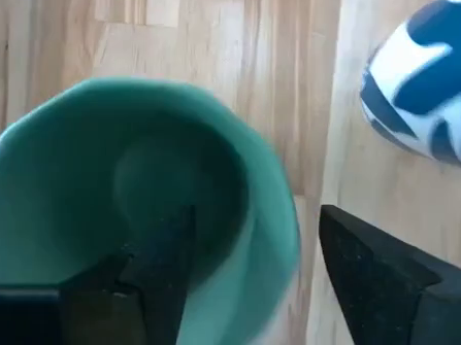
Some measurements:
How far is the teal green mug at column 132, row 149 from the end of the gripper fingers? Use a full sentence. The gap between the jaw tips and the teal green mug at column 132, row 149 is about 8.8 cm.
